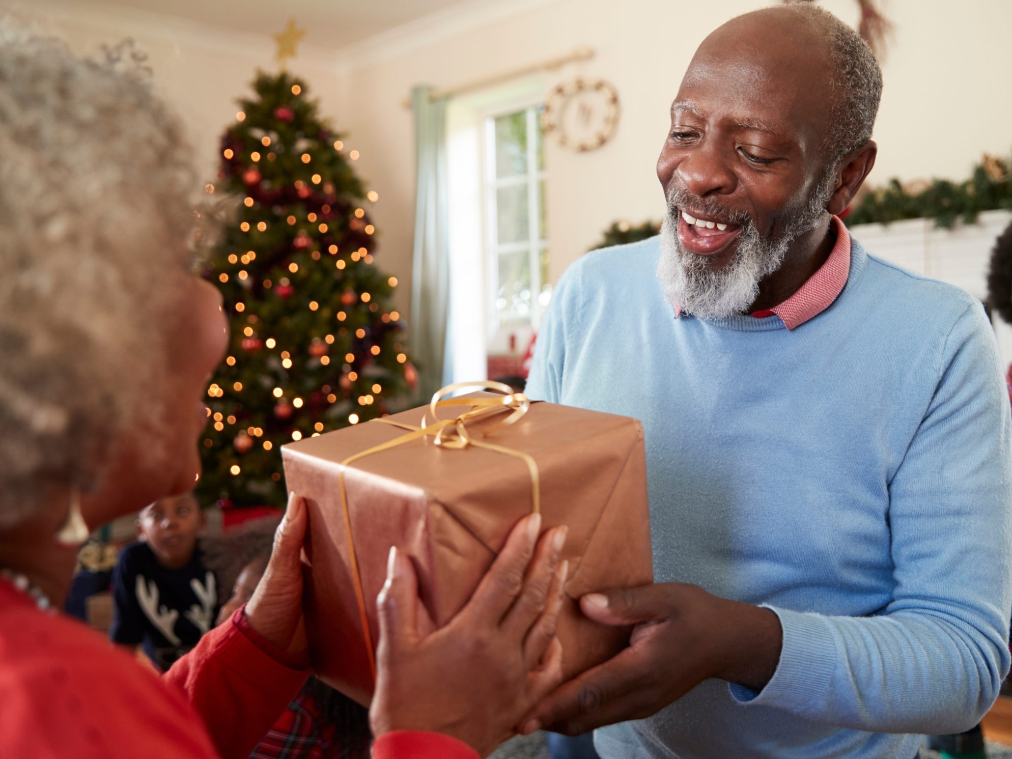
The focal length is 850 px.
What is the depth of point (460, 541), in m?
0.796
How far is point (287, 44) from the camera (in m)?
4.465
